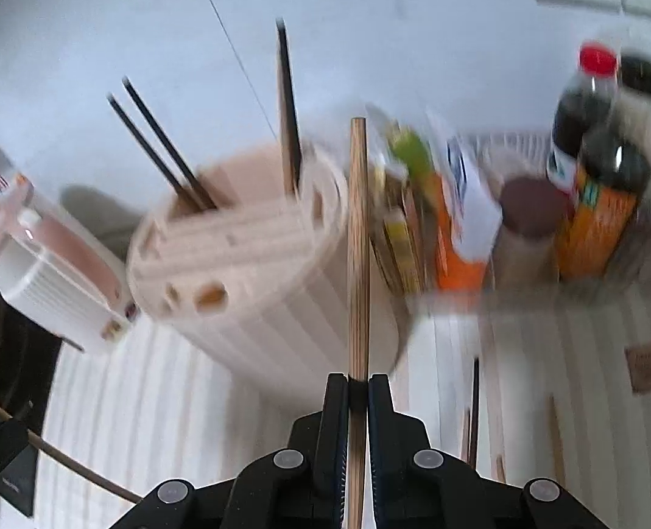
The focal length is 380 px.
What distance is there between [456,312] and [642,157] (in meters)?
0.235

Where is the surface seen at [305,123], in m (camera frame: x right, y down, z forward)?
(-0.023, -0.145, 0.370)

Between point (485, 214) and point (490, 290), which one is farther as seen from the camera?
point (490, 290)

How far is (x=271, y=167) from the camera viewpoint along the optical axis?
0.782 feet

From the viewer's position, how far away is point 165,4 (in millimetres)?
259

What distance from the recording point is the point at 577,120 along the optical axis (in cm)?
25.1

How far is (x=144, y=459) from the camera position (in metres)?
0.344

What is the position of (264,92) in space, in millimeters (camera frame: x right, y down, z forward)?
(-64, -173, 346)

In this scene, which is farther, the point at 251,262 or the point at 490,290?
the point at 490,290

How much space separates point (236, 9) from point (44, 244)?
29.5cm

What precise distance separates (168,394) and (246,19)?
0.391 m

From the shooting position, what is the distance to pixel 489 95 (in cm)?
32.1

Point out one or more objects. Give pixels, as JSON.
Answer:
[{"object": "striped chopstick", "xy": [358, 252]}]

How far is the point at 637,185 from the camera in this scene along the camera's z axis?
8.04 inches

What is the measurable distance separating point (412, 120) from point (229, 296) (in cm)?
27.9

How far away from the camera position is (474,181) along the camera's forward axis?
0.235 meters

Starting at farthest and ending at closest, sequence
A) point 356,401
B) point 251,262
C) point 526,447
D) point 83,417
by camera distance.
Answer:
point 83,417
point 526,447
point 251,262
point 356,401

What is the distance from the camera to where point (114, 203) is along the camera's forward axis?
490 millimetres
